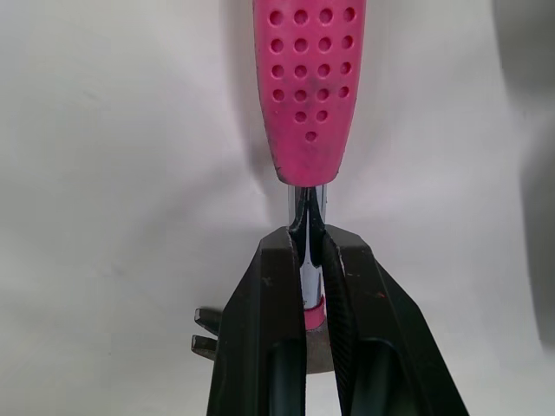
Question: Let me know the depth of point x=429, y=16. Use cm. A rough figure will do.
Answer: 8 cm

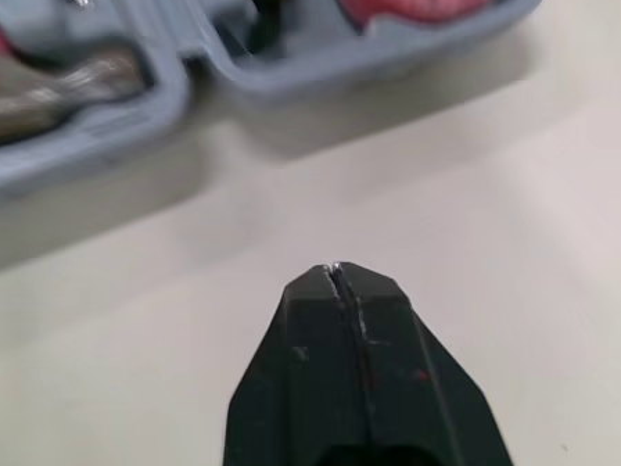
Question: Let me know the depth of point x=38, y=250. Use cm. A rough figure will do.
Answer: 14 cm

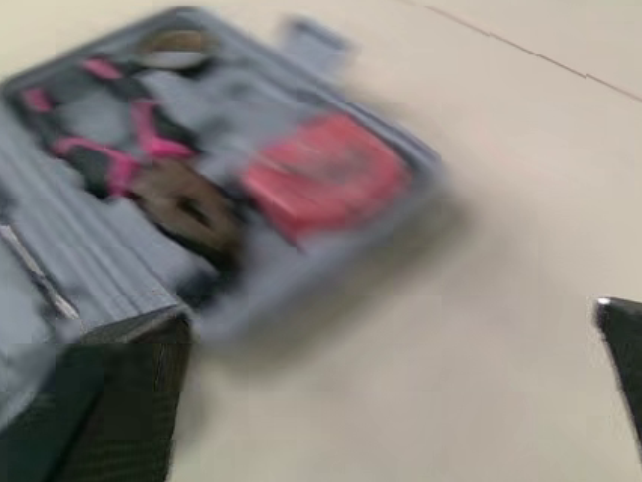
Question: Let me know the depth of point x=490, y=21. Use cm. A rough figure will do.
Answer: 34 cm

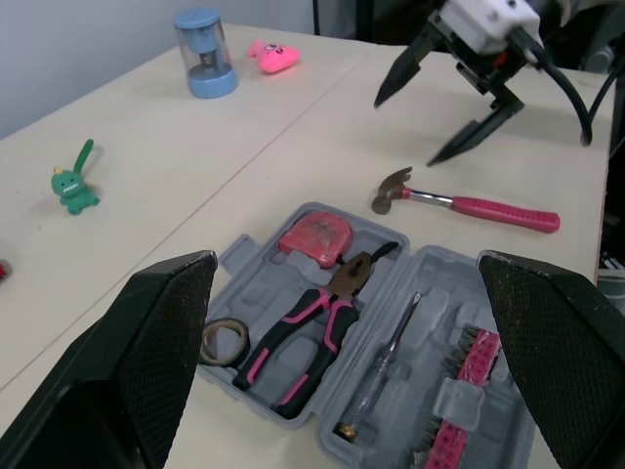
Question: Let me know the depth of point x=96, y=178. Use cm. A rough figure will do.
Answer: 49 cm

